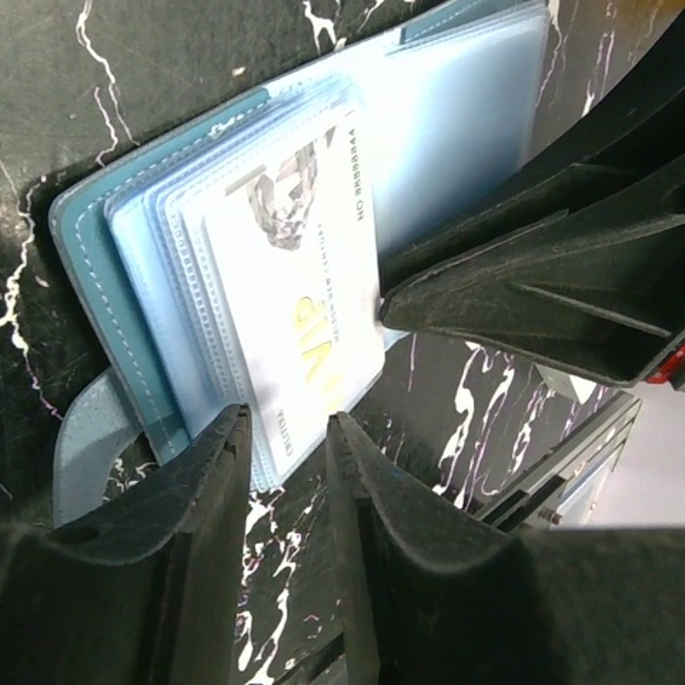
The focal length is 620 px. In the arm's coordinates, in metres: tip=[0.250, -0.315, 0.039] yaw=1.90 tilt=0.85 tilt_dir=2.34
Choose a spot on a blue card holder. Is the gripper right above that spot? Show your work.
Blue card holder: at (460, 57)
Where the gripper would land: (251, 400)
Gap right in the picture ≈ 0.075 m
Gap up in the picture ≈ 0.075 m
Picture right, in the arm's axes = (cos(yaw), sin(yaw)) = (cos(1.90), sin(1.90)) = (-0.323, 0.946)
Picture up, in the arm's axes = (-sin(yaw), cos(yaw)) = (-0.946, -0.323)
Move = gap right × picture right + gap up × picture up = 0.075 × (-0.323, 0.946) + 0.075 × (-0.946, -0.323) = (-0.095, 0.047) m
Goal = tip + move = (0.250, -0.315) + (-0.095, 0.047) = (0.155, -0.268) m
Length of the move = √((-0.095)² + 0.047²) = 0.106 m
Lined up (within 0.02 m)? 0.106 ≥ 0.02, so no
